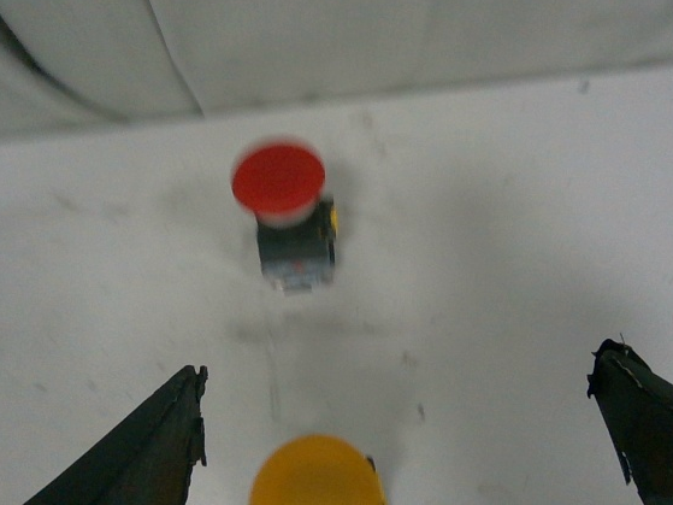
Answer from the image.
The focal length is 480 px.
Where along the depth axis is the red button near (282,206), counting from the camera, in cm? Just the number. 17.7
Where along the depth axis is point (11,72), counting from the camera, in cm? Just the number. 25.3
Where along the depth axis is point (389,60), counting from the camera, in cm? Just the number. 27.8
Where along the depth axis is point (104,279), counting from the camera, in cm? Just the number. 25.1
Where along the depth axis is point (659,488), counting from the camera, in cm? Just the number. 8.2
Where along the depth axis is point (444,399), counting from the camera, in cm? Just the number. 21.2
